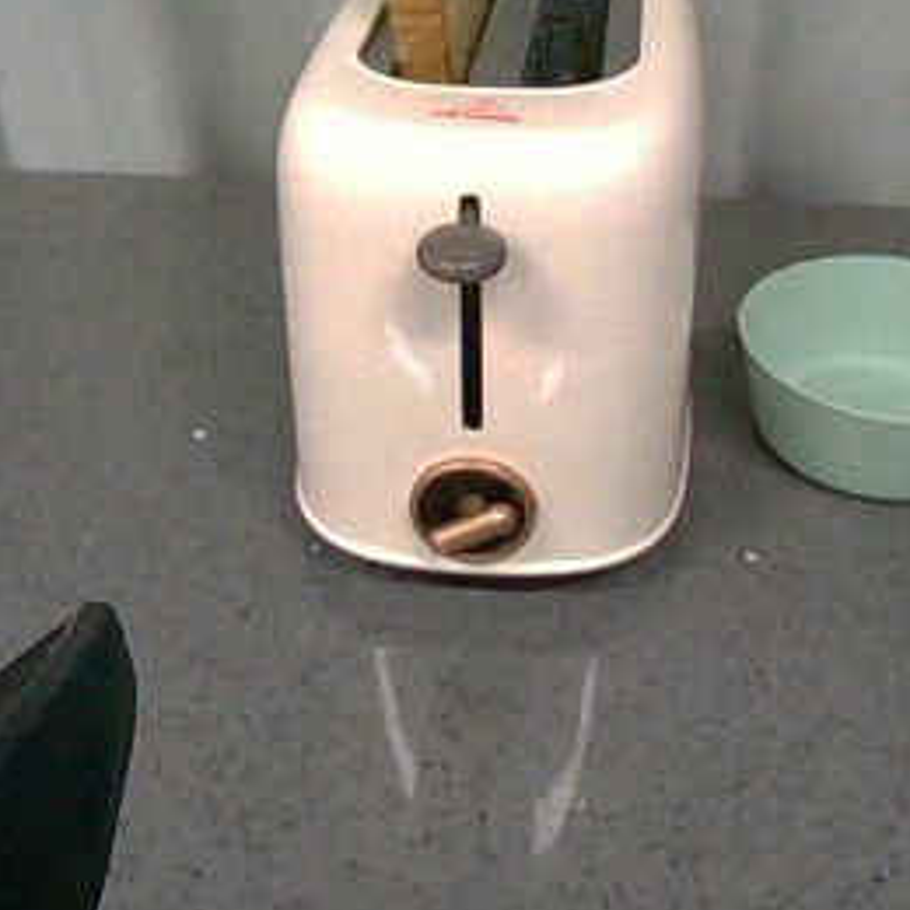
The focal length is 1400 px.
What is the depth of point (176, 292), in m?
0.64
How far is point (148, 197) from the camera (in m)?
0.72
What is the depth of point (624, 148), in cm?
38.6
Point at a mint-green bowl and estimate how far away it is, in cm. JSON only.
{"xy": [897, 376], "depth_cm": 57.1}
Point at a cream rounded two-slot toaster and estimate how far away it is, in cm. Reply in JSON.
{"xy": [488, 236], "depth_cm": 37.3}
